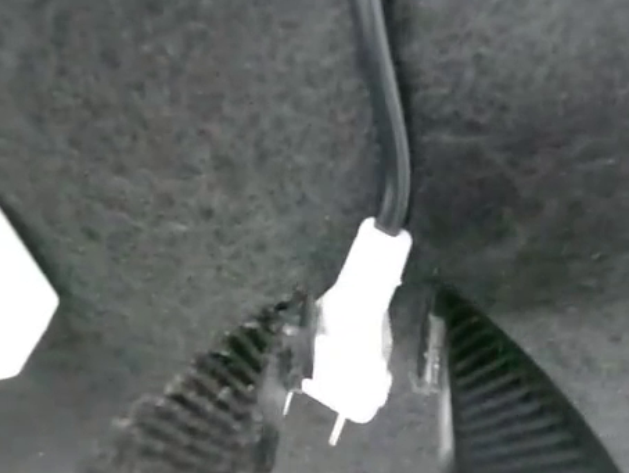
### Find the real distance, not the image one, between the surface at <3, 269> and the white two-prong plug at <363, 307>. (in cm)
6.8 cm

### How far off is the white two-prong plug at <363, 307> from whoever took this picture? (in cm)
11.6 cm

### If I'm looking through this camera, how far away is the surface at <215, 140>? (in cm)
9.9 cm

